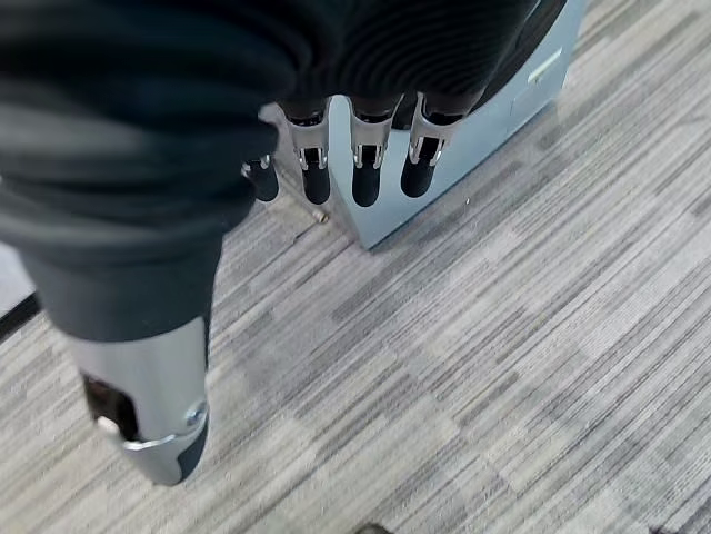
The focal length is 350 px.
Estimate how far from the lens the point at (500, 414) is. No need to be exact. Use a full sentence. The distance from the camera to the point at (500, 414) comes out to 24 inches.
How far apart, point to point, are the point at (373, 135) and the point at (693, 422)? No need to be exact. Use a full sentence. Between the point at (373, 135) and the point at (693, 422), the distance is 28 inches.
how about the point at (607, 92), is it farther than 65 inches from the camera
Write 1 for yes and 0 for no. 0
I want to know how far the point at (548, 56) is from the camera. No need to be exact. Use a full sentence. From the viewpoint of this photo, the point at (548, 56) is 26 inches away.
Which is closer to where the photo was taken from, the point at (693, 422) or the point at (373, 135)? Use a full sentence. The nearer to the camera, of the point at (693, 422) and the point at (373, 135), is the point at (373, 135).
what is distance of the point at (372, 264) to the camera
No need to be exact. Use a full sentence. The z-distance from the camera to the point at (372, 264) is 31 inches.
How far from the point at (372, 264) is the point at (500, 414)? No need to be exact. Use a full sentence. The real-world distance between the point at (500, 414) and the point at (372, 264) is approximately 15 inches.
